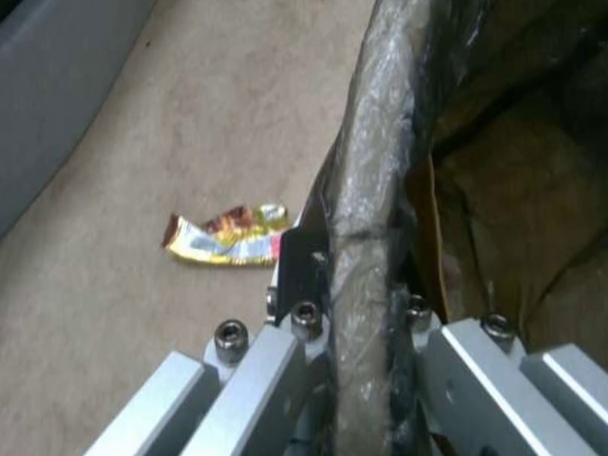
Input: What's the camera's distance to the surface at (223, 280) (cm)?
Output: 51.5
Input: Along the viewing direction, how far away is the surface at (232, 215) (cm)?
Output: 54.0
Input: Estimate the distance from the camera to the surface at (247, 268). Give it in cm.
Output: 51.9
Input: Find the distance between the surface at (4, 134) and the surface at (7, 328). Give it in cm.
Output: 22.5
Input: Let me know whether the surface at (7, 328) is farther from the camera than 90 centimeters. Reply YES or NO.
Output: NO
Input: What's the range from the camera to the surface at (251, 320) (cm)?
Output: 48.2
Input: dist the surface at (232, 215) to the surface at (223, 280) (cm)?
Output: 7.4
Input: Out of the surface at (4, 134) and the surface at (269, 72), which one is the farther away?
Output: surface at (269, 72)
